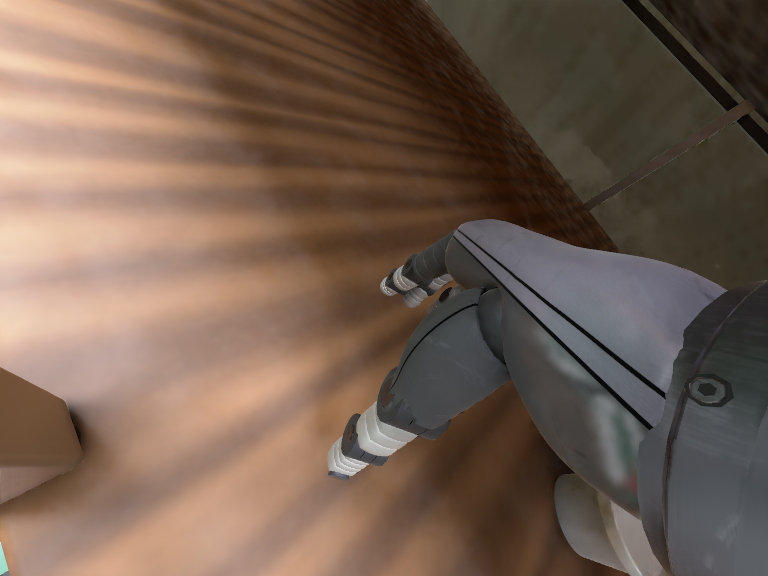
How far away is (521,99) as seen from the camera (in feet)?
4.663

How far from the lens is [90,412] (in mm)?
121

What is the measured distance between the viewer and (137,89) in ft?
0.682

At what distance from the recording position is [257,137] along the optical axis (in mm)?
252

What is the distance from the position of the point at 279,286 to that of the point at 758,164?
1.694 metres

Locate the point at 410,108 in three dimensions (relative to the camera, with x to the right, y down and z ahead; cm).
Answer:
(4.7, -31.7, 48.5)

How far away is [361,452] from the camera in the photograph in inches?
4.37

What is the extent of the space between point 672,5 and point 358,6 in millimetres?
715

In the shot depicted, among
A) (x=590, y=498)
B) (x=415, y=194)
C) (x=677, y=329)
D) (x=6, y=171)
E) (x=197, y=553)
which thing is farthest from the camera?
(x=415, y=194)

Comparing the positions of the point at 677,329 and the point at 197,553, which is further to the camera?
the point at 197,553

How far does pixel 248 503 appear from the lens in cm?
13.5

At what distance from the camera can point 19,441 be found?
0.232 feet

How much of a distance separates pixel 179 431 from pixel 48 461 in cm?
5.1

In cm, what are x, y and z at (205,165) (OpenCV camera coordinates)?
(-13.6, -9.3, 20.9)

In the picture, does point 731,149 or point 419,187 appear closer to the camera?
point 419,187

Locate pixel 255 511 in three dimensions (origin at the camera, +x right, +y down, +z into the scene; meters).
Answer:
(-0.063, 0.110, 0.135)

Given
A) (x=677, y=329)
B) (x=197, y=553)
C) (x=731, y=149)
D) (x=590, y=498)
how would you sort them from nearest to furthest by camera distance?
(x=677, y=329) → (x=197, y=553) → (x=590, y=498) → (x=731, y=149)

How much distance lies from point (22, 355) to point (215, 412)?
0.264ft

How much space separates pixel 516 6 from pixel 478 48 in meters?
0.215

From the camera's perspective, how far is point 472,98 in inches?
30.11

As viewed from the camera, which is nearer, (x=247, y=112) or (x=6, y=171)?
(x=6, y=171)

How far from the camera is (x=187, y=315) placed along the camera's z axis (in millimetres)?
158

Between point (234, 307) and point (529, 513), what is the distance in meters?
0.277
